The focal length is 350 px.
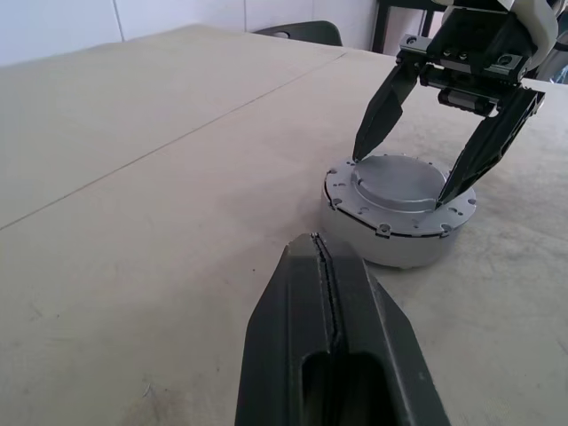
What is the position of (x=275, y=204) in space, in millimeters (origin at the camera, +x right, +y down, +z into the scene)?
(-6, -7, 251)

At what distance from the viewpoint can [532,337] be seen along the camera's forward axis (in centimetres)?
16.7

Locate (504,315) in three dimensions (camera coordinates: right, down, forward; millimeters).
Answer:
(113, 52, 177)

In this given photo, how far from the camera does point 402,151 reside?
32.4cm

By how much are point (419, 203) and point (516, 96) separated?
0.242 ft

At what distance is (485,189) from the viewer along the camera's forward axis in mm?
269

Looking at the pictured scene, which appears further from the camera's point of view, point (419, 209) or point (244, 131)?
point (244, 131)

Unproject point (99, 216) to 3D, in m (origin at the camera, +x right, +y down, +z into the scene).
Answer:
(-0.126, 0.001, 0.238)

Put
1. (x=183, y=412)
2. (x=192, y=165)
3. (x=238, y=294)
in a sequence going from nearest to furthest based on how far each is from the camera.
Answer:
(x=183, y=412) → (x=238, y=294) → (x=192, y=165)

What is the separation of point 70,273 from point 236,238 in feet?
0.316

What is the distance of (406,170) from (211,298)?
14.5 cm

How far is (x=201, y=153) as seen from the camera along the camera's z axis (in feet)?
1.012

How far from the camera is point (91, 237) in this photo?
221 millimetres

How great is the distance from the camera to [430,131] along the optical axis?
35.8 cm

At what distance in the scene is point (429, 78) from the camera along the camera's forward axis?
22.3 centimetres

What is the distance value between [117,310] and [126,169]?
0.479 feet

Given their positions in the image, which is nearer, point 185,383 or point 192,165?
point 185,383

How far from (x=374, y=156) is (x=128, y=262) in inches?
6.84

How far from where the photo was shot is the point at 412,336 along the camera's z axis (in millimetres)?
62

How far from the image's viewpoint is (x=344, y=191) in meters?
0.219

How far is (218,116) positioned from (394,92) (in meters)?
0.205

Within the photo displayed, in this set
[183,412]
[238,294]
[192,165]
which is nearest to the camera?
[183,412]
